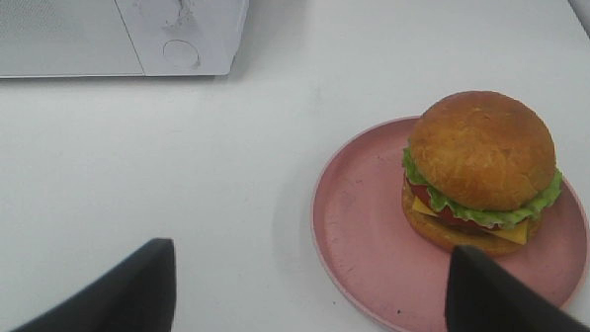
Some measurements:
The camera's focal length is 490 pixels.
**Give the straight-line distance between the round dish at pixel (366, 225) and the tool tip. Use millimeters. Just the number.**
286

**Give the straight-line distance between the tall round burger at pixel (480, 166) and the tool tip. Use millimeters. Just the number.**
233

